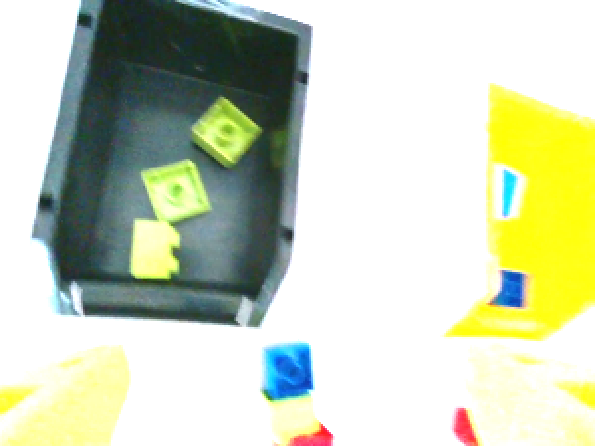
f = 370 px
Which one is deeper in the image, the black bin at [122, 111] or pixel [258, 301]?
Probably the black bin at [122, 111].
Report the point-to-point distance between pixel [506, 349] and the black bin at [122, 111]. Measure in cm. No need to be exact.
roughly 25cm
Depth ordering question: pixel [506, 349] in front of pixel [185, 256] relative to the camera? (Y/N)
Y
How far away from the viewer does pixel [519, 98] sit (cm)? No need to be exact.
Approximately 25cm.
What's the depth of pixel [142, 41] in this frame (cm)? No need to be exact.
It's about 22cm away.
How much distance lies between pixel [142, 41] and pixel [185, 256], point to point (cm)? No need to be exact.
Straight line: 14cm.
